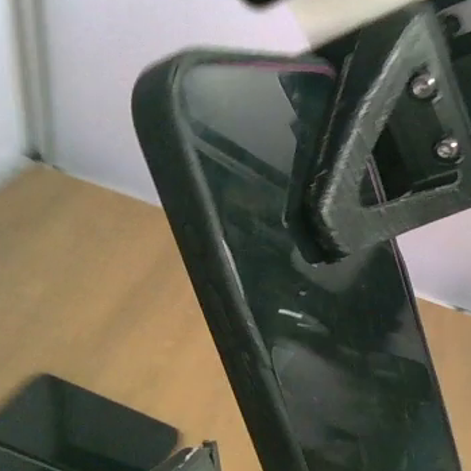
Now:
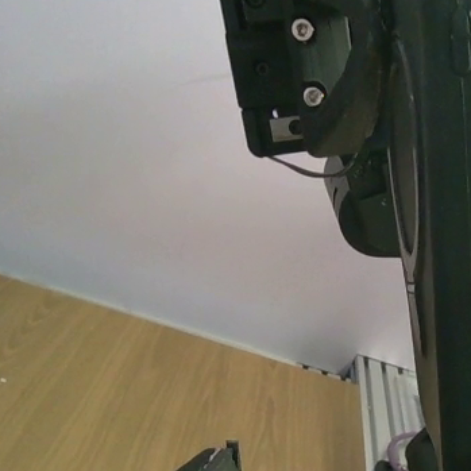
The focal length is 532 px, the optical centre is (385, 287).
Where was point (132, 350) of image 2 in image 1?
hidden
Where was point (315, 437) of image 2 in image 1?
[469, 379]
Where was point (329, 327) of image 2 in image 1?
out of view
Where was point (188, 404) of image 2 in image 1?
hidden
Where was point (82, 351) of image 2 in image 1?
hidden
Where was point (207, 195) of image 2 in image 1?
hidden
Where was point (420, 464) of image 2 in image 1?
out of view
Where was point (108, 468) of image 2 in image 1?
hidden
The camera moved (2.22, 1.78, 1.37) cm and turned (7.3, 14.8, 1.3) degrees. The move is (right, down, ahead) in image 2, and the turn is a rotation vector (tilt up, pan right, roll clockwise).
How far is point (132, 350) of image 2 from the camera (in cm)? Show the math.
In image 1: hidden, so can't triangulate
Depth by eye: about 62.2 cm
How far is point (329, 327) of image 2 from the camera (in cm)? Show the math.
In image 1: out of view, so can't triangulate
Depth by eye: about 79.3 cm
